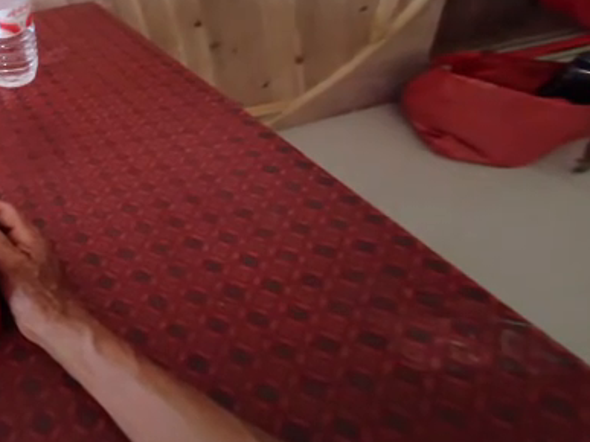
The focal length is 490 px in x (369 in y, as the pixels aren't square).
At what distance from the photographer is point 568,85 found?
1.79 meters

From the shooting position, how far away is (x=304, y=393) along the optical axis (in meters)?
0.43

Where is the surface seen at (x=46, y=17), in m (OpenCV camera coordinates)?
(-0.258, -0.367, 0.688)

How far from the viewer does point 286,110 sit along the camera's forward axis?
156.7 cm

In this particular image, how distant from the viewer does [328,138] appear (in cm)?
185.2

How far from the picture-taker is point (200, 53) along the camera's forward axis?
1216mm

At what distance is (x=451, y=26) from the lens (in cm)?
210.0

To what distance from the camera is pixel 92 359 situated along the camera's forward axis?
351mm

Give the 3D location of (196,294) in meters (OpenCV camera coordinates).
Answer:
(-0.052, 0.079, 0.453)

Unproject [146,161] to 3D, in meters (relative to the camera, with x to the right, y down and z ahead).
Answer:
(-0.095, -0.055, 0.531)

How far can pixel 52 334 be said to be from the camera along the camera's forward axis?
0.35 meters

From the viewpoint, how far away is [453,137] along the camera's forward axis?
1705mm
